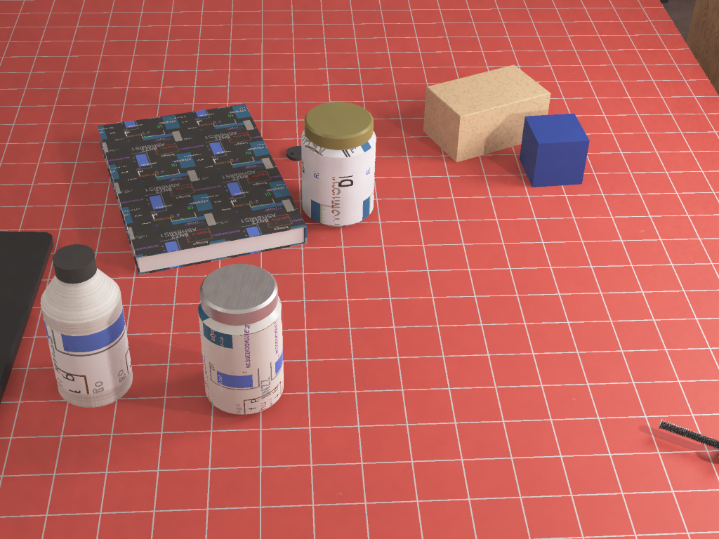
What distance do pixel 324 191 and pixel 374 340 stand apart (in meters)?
0.166

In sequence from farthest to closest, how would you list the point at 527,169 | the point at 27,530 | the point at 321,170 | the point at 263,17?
the point at 263,17 > the point at 527,169 > the point at 321,170 > the point at 27,530

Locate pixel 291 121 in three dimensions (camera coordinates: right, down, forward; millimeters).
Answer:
(-73, -160, 1205)

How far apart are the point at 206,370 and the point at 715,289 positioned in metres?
0.462

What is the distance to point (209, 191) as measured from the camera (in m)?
1.064

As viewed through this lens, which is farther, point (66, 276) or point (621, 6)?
point (621, 6)

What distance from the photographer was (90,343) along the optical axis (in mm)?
829

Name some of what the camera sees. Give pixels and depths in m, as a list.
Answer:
- bottle (86, 330): 0.820 m
- book (198, 189): 1.067 m

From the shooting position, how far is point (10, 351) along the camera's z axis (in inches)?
35.40

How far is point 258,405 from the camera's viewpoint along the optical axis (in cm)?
85.6

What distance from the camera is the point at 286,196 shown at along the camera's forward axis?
1061 millimetres

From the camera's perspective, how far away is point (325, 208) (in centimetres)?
104.0

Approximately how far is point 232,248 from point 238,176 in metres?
0.100

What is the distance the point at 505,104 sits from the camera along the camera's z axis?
3.722ft

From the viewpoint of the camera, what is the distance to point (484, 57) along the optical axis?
4.352 ft

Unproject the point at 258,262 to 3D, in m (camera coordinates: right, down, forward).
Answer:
(-0.092, -0.007, 1.015)

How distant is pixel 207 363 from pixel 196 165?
31.1 centimetres

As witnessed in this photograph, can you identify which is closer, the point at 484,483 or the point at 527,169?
the point at 484,483
